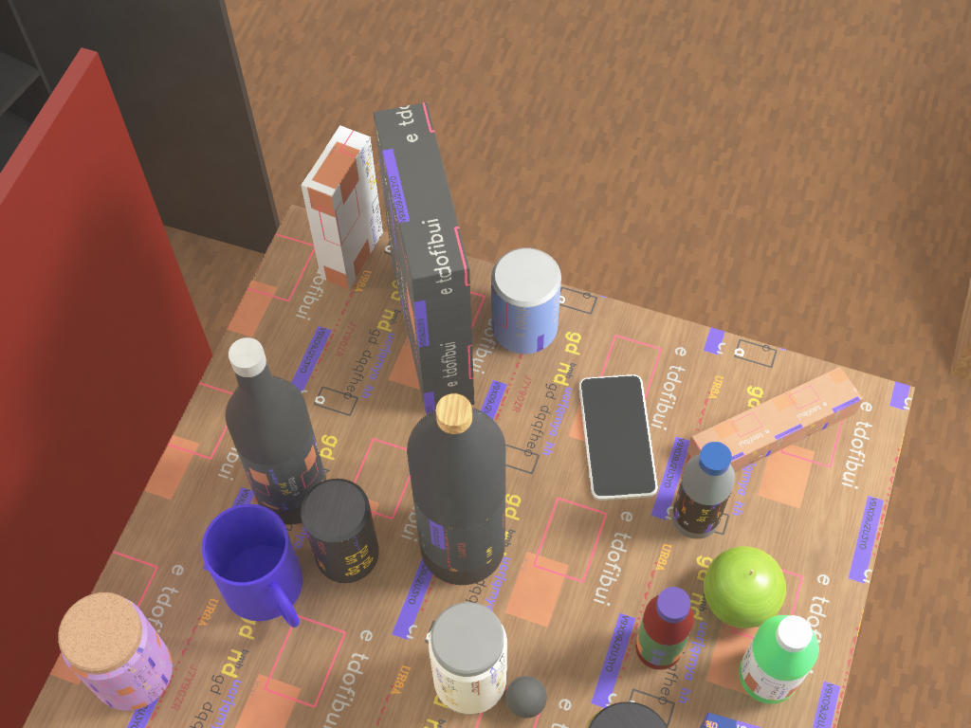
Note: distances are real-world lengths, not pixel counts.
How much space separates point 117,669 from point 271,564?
0.214 meters

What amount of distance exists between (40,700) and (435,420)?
0.515m

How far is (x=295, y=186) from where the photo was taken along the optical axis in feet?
9.051

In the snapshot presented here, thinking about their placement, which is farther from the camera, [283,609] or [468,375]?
[468,375]

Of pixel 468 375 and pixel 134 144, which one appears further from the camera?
pixel 134 144

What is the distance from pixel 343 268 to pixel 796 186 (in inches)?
58.01

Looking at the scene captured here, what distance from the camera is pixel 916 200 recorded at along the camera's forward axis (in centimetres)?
272.8

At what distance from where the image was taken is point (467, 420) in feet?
3.731

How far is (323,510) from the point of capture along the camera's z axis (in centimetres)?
130.2

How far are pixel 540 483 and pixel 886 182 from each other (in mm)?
1583

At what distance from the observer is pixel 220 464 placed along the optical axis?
1.460 meters

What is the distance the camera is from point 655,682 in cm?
134.3

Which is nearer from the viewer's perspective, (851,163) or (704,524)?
(704,524)

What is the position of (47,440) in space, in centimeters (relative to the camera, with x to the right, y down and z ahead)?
(-53.4, 9.3, 166.7)

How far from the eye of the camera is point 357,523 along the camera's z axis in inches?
50.99

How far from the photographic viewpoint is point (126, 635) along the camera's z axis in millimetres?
1232

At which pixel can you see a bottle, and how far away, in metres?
[271, 433], 1.253 metres

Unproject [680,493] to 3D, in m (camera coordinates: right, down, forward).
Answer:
(0.194, 0.129, 1.362)
